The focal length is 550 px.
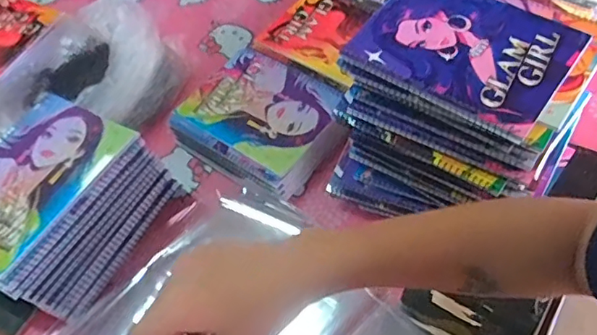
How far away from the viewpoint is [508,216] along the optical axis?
1.280 feet

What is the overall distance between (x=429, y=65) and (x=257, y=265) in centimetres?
25.8

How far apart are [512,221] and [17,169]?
555mm

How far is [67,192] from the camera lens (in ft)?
2.12

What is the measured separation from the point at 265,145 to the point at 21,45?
0.46 metres

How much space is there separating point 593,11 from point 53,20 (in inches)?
33.16

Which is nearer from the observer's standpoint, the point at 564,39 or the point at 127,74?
the point at 564,39

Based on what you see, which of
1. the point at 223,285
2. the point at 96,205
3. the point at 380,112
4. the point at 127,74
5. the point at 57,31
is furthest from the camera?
the point at 57,31

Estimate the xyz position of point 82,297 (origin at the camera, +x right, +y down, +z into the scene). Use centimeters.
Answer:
(-24.1, 14.6, 68.2)

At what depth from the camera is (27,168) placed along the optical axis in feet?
2.22

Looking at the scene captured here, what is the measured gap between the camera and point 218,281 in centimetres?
36.3

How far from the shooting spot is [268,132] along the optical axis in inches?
28.99

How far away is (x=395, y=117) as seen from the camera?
54.5 centimetres

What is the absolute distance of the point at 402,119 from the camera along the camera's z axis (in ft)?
1.77

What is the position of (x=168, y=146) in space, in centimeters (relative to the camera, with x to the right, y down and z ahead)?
(-17.8, -3.2, 80.3)

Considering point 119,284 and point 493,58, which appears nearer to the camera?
point 493,58

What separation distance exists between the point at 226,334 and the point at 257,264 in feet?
0.16

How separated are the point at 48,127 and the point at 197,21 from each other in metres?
0.35

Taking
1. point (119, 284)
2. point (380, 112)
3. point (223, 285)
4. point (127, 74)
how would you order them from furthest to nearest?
point (127, 74), point (119, 284), point (380, 112), point (223, 285)

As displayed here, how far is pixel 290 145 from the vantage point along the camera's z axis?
71.6cm

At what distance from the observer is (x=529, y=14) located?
525 millimetres

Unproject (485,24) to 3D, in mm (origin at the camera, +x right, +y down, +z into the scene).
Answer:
(189, -144, 526)

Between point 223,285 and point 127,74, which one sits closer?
point 223,285
